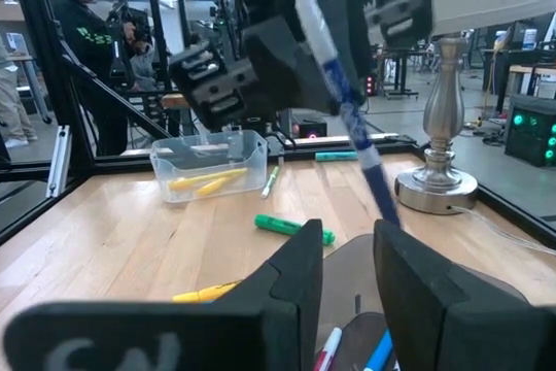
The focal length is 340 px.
* **horizontal and vertical TCP correction for the yellow marker at pixel (201, 295):** Left by 12.4 centimetres, down by 16.3 centimetres
* **TCP to the yellow marker at pixel (201, 295) along tool axis:** 18.0 centimetres
